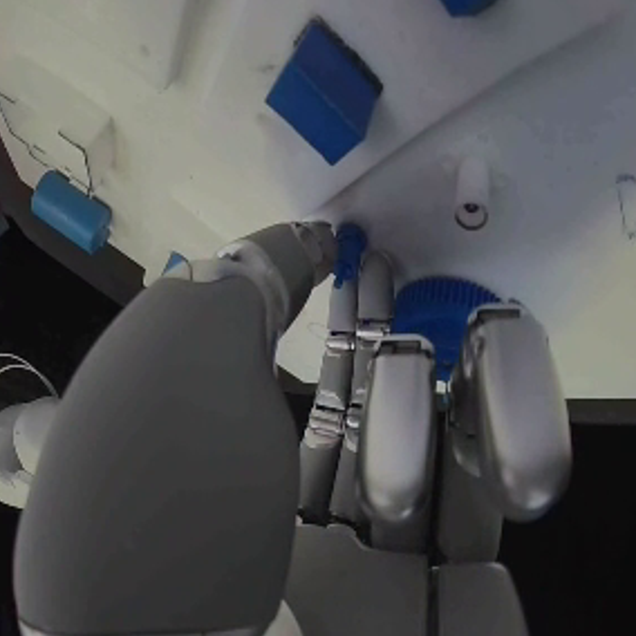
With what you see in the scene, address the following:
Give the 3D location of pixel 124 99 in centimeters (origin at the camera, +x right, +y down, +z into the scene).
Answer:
(-8.1, -8.0, 10.3)

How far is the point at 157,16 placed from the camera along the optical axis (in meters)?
0.065

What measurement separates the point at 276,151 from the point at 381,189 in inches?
1.54

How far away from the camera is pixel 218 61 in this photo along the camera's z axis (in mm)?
83

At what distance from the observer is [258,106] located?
0.087 m

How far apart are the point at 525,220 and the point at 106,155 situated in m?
0.192

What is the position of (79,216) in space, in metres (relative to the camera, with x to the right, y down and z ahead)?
(-0.169, -0.064, 0.172)

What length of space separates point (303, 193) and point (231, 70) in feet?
0.160

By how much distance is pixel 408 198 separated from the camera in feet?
0.349

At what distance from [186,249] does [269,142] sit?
120 mm

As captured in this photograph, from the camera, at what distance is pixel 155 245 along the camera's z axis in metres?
0.211

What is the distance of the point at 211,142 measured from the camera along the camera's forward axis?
4.43 inches

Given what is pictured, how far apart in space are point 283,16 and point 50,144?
0.474ft

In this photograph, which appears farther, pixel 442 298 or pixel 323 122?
pixel 442 298

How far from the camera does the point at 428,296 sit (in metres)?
0.133

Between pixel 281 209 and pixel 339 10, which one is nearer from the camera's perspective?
pixel 339 10

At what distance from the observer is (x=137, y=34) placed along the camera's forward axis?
0.071 metres

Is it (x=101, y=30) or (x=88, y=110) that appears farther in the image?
(x=88, y=110)

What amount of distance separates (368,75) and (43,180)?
9.20 inches

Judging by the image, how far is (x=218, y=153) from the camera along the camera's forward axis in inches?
4.57

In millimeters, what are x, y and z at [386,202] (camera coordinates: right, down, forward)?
(26, -35, 113)
